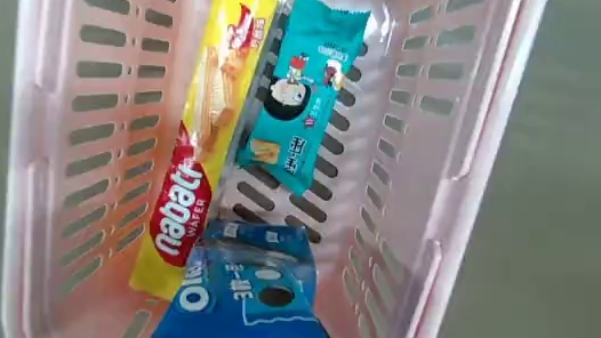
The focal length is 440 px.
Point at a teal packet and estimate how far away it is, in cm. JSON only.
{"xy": [322, 38], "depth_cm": 28.3}
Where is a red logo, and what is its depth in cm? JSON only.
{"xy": [183, 203], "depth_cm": 24.7}
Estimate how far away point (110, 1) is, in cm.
21.7
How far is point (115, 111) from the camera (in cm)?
25.1
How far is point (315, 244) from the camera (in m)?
0.35
